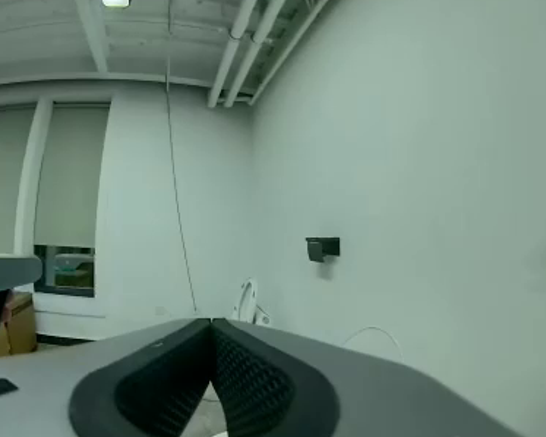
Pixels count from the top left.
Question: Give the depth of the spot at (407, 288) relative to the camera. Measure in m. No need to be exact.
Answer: 0.85 m

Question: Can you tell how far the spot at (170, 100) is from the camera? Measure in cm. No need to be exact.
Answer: 206 cm

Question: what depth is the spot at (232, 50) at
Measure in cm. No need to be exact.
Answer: 148 cm

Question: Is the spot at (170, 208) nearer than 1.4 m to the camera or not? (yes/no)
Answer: no

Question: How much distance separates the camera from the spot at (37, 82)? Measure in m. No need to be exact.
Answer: 1.39 m

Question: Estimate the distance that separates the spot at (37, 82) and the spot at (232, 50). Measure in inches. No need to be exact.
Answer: 97 in

